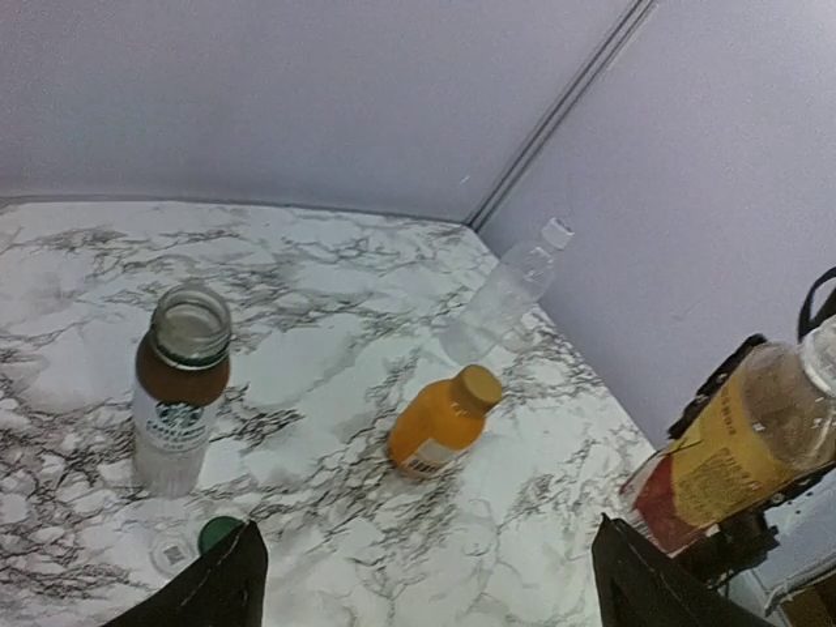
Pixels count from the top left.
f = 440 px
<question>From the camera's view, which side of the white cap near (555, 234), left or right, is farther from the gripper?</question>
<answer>right</answer>
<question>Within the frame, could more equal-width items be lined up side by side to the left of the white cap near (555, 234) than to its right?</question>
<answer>yes</answer>
